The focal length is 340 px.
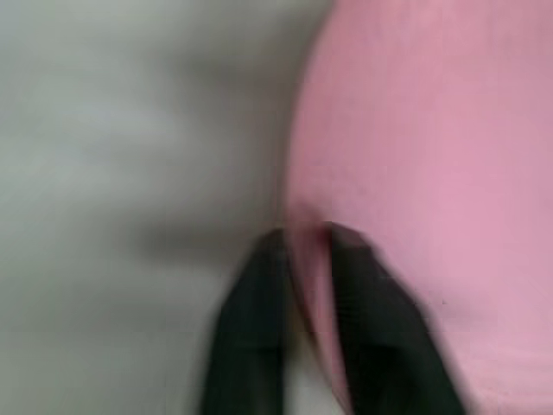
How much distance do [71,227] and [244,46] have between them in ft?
0.283

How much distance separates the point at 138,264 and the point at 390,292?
7.6 centimetres

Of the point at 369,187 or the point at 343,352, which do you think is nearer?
the point at 343,352

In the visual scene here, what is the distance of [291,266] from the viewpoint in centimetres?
8.4

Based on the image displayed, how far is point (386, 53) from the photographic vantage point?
4.25 inches

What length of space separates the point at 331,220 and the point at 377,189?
18mm

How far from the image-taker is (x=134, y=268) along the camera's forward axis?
106 millimetres

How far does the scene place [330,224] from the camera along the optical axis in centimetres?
8.6

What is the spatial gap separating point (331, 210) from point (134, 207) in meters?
0.063

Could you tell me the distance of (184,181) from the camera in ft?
0.375

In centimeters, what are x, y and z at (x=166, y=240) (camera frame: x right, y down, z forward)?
(-3.4, 1.1, 11.0)

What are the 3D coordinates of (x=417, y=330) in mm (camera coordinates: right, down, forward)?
(28, 24, 65)

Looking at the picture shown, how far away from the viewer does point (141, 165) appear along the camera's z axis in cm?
11.3

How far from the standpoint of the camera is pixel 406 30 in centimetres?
10.9

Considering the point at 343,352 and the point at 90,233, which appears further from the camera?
the point at 90,233

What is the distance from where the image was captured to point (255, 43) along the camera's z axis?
12.5 cm

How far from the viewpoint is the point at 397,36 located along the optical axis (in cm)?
10.8

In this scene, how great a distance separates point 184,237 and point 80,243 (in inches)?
1.24

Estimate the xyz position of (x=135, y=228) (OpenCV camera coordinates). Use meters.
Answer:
(-0.044, 0.007, 0.109)
